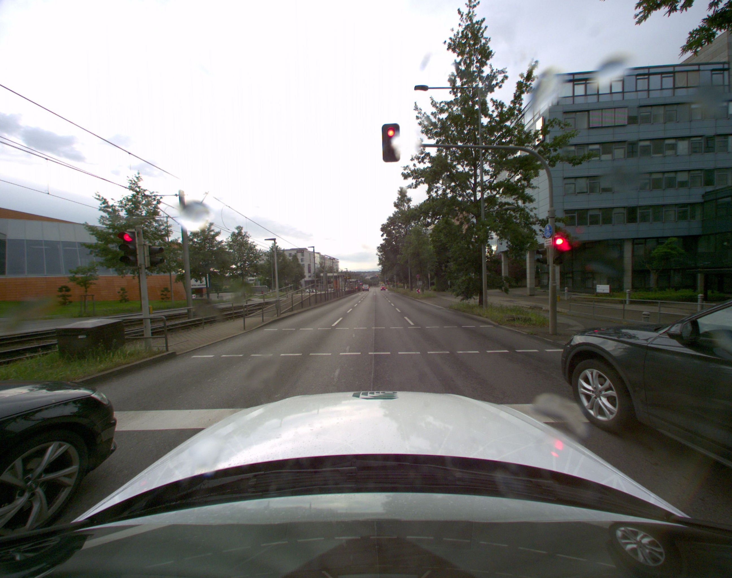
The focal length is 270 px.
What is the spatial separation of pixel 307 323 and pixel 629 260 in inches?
1396

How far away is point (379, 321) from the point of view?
493 inches

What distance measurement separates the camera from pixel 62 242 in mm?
37048

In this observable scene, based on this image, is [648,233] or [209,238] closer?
[648,233]

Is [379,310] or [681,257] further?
[681,257]

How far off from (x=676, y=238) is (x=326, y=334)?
109 feet

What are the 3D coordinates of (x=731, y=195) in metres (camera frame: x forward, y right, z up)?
(26.05, 34.30, 8.67)

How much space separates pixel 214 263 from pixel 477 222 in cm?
4293

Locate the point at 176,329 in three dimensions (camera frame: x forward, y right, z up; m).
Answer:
(11.60, -8.23, -1.76)

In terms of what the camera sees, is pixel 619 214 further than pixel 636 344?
Yes

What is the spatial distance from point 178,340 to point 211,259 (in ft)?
120

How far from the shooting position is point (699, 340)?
2088 mm

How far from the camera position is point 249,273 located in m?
51.1

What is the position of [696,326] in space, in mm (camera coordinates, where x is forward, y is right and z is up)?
(2205, 2618, -308)

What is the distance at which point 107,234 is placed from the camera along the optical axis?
27508 millimetres

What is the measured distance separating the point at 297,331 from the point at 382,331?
3.17m

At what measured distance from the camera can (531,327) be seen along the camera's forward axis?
9.91 meters

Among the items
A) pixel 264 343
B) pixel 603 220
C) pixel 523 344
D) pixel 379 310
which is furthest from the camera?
pixel 603 220

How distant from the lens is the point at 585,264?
3332 cm

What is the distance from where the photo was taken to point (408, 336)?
28.4 feet

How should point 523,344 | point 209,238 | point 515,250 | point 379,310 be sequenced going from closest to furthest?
point 523,344 → point 515,250 → point 379,310 → point 209,238

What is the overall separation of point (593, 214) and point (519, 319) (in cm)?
2671

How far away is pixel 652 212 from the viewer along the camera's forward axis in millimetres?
28697
